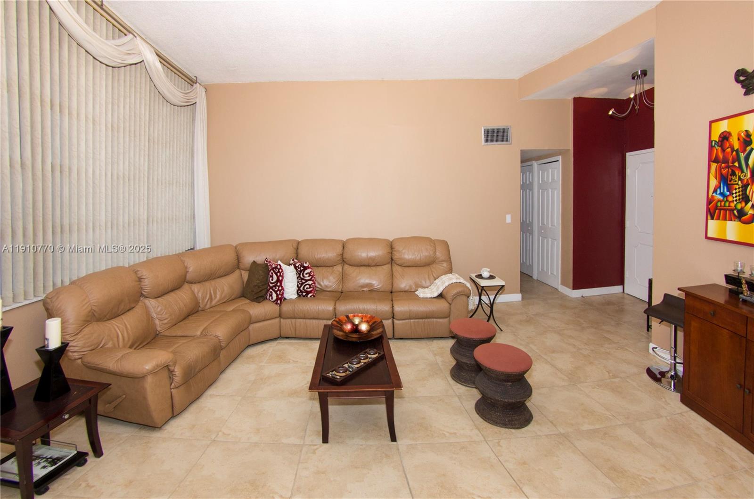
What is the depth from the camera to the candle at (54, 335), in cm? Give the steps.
Edges: (52, 317), (53, 349)
Physical size parallel to the image plane ≈ 16.9 cm
Apparent size = √((53 - 52)² + (349 - 317)²) = 32 px
Focal length ≈ 310 px
Distance from the camera = focal length · physical size / apparent size = 310 · 16.9 / 32 = 163.7 cm
